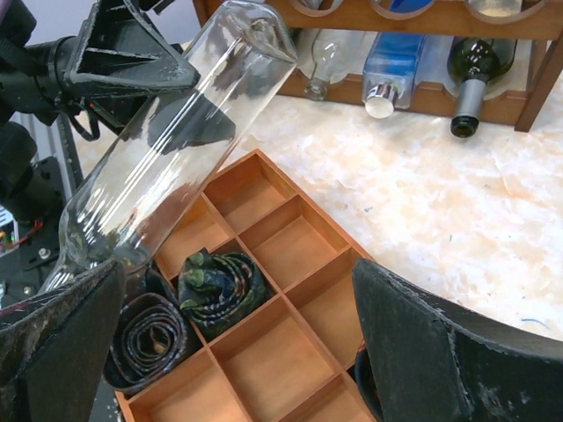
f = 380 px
<question>What distance lies between the rack at (551, 22) and the tips of the gripper? Roughly is fine.</question>
<answer>The rack at (551, 22) is 16 inches away.</answer>
